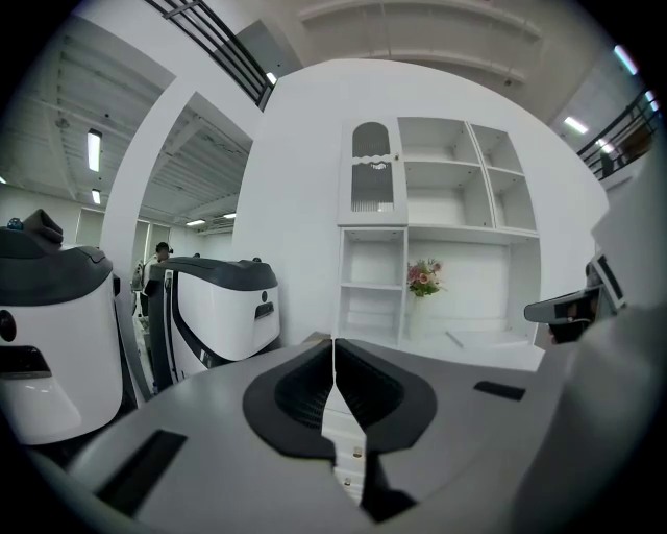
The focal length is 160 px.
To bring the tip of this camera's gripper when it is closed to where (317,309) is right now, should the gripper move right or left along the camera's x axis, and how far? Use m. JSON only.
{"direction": "left", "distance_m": 0.106}

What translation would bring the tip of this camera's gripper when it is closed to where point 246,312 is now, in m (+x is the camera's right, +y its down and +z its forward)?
(-0.360, 0.133, 0.470)

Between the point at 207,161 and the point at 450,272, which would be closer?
the point at 450,272

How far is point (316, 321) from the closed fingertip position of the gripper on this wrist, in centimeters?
90.4

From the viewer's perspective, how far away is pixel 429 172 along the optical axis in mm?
648

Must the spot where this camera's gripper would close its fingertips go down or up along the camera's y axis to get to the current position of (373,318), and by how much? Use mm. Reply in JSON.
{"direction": "down", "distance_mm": 239}

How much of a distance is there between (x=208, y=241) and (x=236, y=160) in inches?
149.07

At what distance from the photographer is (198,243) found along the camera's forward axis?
14.762 feet

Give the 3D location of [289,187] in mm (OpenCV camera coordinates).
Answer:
(-327, -592, 1078)

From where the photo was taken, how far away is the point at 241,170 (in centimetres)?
216.9

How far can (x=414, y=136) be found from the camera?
0.718 m

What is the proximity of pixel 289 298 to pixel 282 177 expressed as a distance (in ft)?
3.022

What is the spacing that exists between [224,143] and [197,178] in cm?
136.4

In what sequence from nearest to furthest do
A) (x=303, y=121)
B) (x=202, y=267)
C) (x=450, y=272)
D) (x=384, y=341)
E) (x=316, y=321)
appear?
(x=202, y=267), (x=384, y=341), (x=450, y=272), (x=316, y=321), (x=303, y=121)

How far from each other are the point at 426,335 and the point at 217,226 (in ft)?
18.813

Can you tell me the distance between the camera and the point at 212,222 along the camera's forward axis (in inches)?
165.67

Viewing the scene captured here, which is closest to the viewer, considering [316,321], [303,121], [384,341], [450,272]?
[384,341]

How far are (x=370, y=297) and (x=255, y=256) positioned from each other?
0.892 metres

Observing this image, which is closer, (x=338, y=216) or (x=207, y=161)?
(x=338, y=216)

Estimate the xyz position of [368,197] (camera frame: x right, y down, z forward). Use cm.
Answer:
(15.2, -29.6, 63.6)

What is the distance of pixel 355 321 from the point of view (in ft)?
2.849

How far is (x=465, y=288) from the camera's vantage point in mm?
705

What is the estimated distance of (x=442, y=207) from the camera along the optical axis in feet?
2.496

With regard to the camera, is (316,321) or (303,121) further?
(303,121)

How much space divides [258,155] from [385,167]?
1.274 metres

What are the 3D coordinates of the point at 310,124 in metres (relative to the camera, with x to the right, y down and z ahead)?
(-0.195, -1.208, 1.064)

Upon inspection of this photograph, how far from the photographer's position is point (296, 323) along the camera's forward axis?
100.2 centimetres
